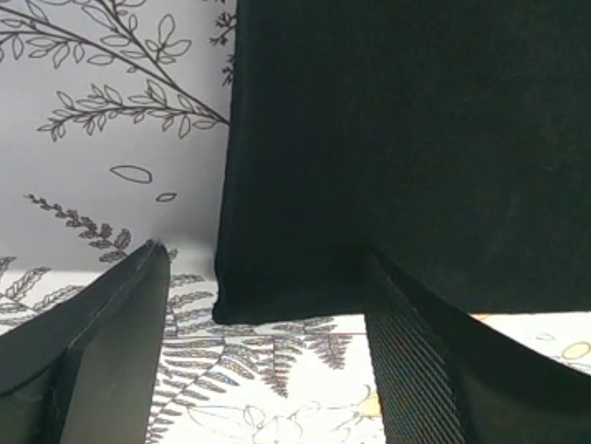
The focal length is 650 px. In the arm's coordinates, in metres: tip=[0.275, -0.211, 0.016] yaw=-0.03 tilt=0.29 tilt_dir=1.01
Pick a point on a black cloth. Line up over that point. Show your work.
Black cloth: at (522, 65)
Spot straight below the gripper: (259, 261)
Offset right in the picture ≈ 0.052 m
Offset up in the picture ≈ 0.048 m
Picture right, in the arm's axes = (cos(yaw), sin(yaw)) = (cos(-0.03), sin(-0.03)) = (1.000, -0.030)
Picture up, in the arm's axes = (-sin(yaw), cos(yaw)) = (0.030, 1.000)
Move = offset right * picture right + offset up * picture up = 0.052 * (1.000, -0.030) + 0.048 * (0.030, 1.000) = (0.053, 0.046) m
Target = tip + move = (0.275, -0.211) + (0.053, 0.046) = (0.328, -0.165) m
Length of the move = sqrt(0.053^2 + 0.046^2) = 0.070 m
Lined up already (within 0.02 m)? 0.070 >= 0.02, so no
